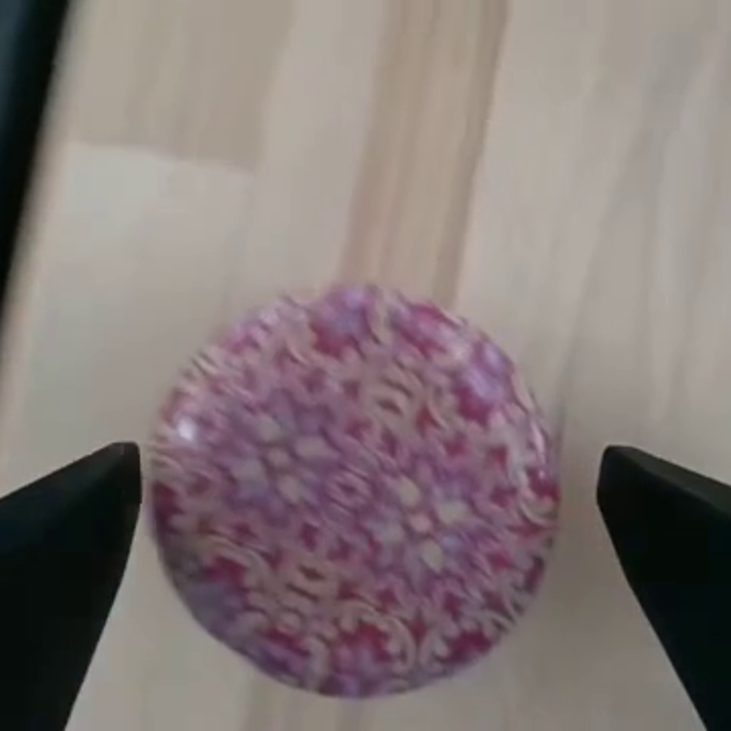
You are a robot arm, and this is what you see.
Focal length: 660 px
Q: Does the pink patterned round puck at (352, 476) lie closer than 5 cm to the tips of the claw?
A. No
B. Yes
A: B. Yes
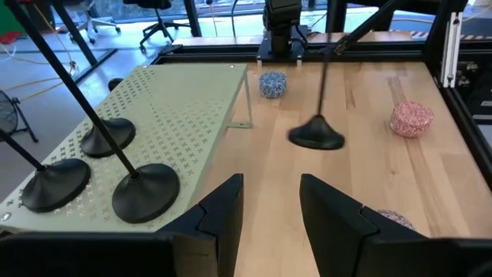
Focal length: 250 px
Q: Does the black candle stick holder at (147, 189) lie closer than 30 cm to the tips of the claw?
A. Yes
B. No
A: A. Yes
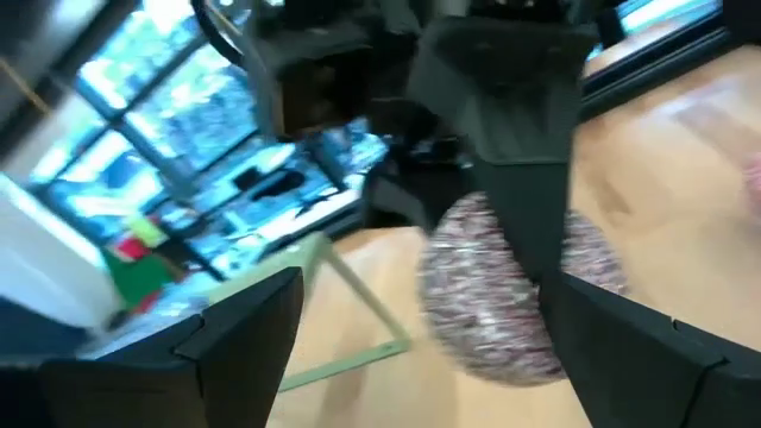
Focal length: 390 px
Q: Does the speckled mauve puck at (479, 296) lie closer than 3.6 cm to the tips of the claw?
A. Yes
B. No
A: A. Yes
